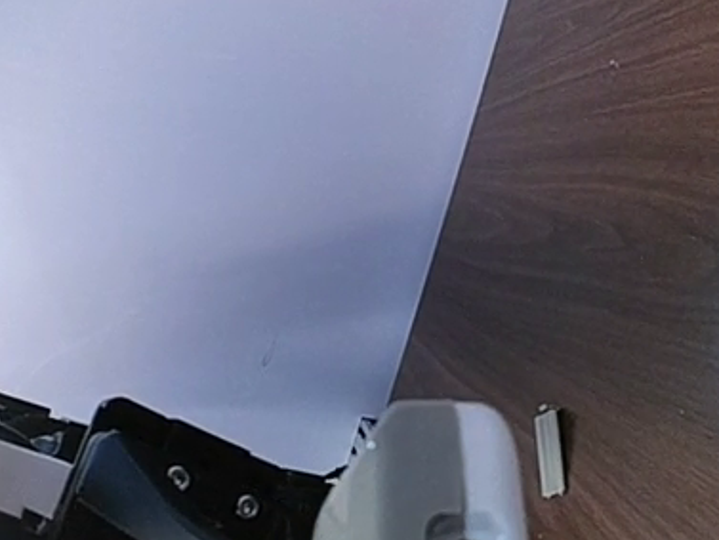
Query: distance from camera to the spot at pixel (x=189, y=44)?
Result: 0.71m
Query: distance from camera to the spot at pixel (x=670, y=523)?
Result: 0.28m
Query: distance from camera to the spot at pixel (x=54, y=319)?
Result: 0.71m
